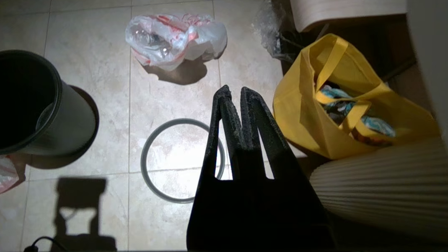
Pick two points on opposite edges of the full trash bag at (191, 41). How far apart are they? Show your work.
Physical span ≈ 32.7 cm
Endpoints: (128, 43), (227, 41)
Span in pixels = √((227 - 128)² + (43 - 41)²) = 99 px
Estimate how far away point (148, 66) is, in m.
0.93
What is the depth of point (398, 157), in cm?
40.0
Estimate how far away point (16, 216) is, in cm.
79.0
